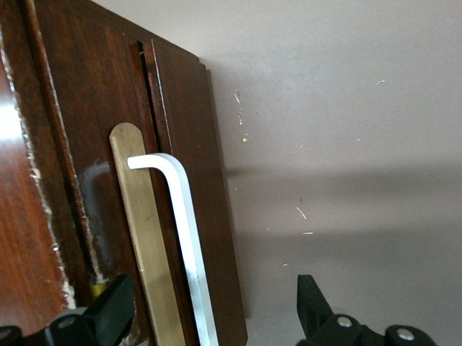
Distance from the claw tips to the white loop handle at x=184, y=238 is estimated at 32 millimetres.
